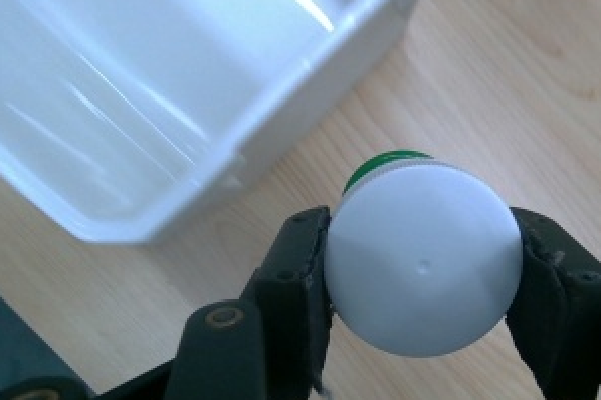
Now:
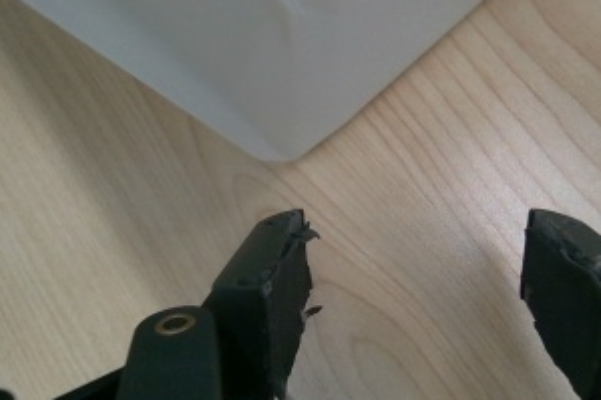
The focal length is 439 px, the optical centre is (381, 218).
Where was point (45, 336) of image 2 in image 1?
[102, 302]
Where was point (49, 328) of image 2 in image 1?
[103, 297]
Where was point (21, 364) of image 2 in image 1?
[91, 318]
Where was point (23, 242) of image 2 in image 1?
[74, 251]
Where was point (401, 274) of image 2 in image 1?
hidden
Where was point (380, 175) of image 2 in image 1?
[285, 205]
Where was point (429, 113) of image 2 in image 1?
[309, 170]
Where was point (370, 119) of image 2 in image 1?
[277, 173]
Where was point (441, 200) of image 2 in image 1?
hidden
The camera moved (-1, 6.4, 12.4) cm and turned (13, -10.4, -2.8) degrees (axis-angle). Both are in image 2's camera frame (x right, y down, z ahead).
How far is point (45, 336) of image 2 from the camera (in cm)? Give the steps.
Same point in image 1: (102, 302)
Lens distortion: small
With the camera's turn undone = (102, 302) rotated by (-13, 10.4, 2.8) degrees = (184, 387)
Disparity in x = 184 - 45 = 139 px
Pixels from centre = 184 - 381 = -197 px
Depth = (focal length * move right - pixels from centre * move ahead) / disparity = (439 * (-1) - (-197) * 12.4) / 139 = (-439 - (-2442.8)) / 139 = 2003.8 / 139 = 14.4 cm
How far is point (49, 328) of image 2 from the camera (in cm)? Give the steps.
Same point in image 1: (103, 297)
Lens distortion: small
With the camera's turn undone = (103, 297) rotated by (-13, 10.4, 2.8) degrees = (186, 381)
Disparity in x = 186 - 49 = 137 px
Pixels from centre = 186 - 381 = -195 px
Depth = (focal length * move right - pixels from centre * move ahead) / disparity = (439 * (-1) - (-195) * 12.4) / 137 = (-439 - (-2418)) / 137 = 1979 / 137 = 14.4 cm
